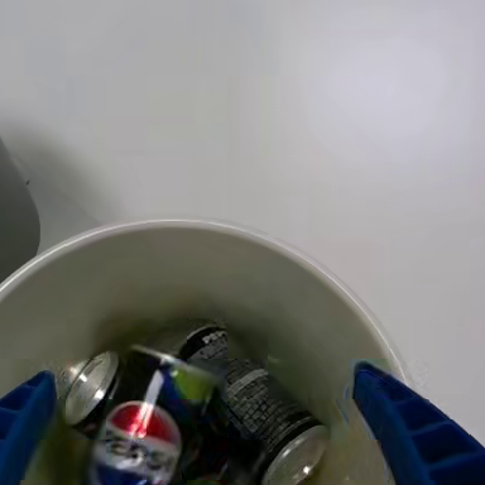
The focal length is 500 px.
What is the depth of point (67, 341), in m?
0.290
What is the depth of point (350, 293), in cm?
21.0
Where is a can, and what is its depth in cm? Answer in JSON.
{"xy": [130, 474], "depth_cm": 26.1}
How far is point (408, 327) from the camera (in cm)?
44.4
